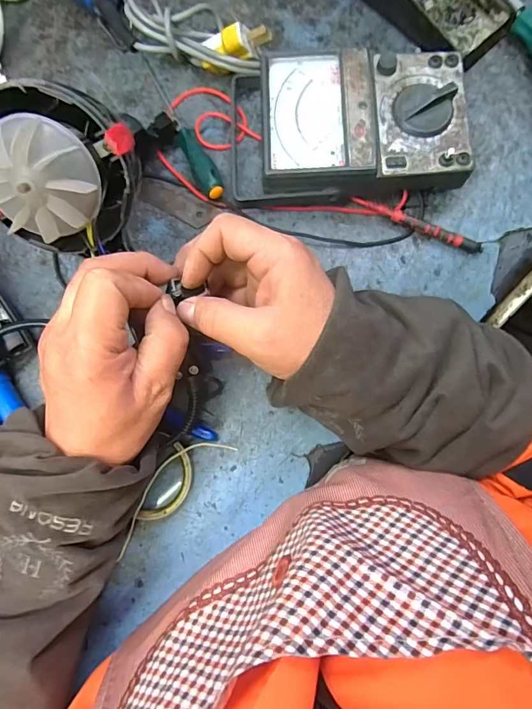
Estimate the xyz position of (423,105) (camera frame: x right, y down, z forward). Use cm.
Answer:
(12.4, -19.5, 33.7)

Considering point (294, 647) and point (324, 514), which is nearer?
point (294, 647)

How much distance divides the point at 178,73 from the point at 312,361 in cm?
33.2

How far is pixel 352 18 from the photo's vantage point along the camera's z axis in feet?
1.34

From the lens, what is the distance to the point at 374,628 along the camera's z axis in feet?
0.57

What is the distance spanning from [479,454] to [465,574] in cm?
9.9

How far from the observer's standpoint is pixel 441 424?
275mm

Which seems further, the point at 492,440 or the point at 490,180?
the point at 490,180

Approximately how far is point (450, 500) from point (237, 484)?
16.4 cm

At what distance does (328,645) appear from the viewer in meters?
0.16

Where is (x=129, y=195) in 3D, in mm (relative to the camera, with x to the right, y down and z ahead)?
(-80, -94, 253)

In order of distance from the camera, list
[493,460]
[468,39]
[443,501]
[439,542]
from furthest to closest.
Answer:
[468,39], [493,460], [443,501], [439,542]

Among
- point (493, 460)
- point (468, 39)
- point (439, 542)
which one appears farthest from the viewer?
point (468, 39)

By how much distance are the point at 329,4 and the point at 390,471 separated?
17.01 inches

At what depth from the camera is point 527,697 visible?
5.99 inches

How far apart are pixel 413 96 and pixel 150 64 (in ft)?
0.82

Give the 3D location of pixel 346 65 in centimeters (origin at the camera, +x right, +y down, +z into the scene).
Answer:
(6.5, -23.2, 34.5)

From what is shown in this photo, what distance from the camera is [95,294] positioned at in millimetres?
227

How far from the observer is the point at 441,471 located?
0.29 m

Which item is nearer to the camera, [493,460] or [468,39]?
[493,460]

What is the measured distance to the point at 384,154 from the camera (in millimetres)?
338

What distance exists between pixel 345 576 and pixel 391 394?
111 mm

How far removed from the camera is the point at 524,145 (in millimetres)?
377
